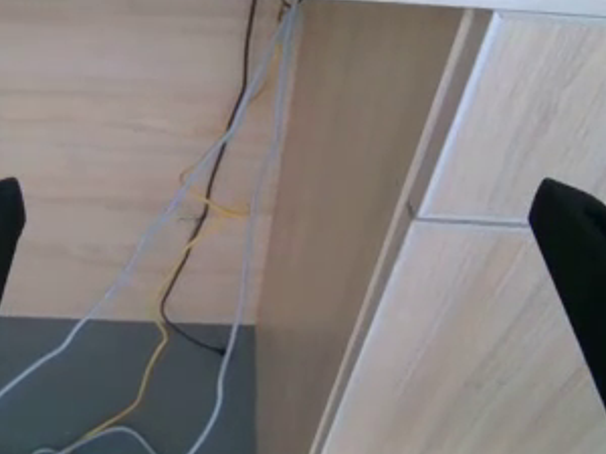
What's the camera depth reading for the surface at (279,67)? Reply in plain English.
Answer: 85 cm from the camera.
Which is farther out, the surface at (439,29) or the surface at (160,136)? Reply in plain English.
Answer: The surface at (160,136) is further.
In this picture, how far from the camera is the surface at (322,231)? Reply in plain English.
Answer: Looks like 65 cm.
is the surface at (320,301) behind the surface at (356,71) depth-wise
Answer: Yes
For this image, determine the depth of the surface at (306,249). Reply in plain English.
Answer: It's 74 cm away.
